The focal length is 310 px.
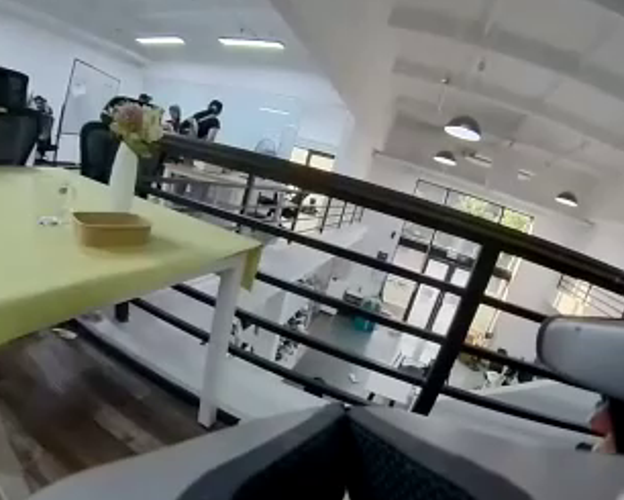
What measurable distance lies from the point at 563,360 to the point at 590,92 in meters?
5.366

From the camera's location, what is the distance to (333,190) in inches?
37.41

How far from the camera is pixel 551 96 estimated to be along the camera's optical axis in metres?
3.710

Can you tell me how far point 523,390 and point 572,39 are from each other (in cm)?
387.9

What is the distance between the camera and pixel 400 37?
12.911ft

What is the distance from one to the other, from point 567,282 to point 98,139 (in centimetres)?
810.0

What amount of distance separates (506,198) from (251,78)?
5.572 metres

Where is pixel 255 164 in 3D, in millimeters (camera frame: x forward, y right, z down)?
(1013, -190, -288)

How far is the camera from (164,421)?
3.396 feet

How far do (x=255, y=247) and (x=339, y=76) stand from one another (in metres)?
3.226

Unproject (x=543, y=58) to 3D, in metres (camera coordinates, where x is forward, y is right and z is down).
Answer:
(3.036, 2.990, -2.554)

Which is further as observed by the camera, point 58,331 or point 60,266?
point 58,331

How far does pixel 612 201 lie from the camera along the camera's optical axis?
4.772 metres

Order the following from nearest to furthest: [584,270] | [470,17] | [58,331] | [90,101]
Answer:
1. [584,270]
2. [58,331]
3. [470,17]
4. [90,101]

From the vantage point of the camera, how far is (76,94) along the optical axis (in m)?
3.146

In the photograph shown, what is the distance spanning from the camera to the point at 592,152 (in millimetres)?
4372

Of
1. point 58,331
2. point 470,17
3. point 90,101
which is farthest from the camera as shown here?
point 90,101

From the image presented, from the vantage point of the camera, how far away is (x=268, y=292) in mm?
2956

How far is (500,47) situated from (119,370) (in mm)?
5109

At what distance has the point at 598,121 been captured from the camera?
3589 mm

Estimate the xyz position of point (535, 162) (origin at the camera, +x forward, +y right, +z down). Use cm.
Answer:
(513.3, 440.7, -177.5)

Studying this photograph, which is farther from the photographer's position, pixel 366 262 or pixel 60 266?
pixel 366 262
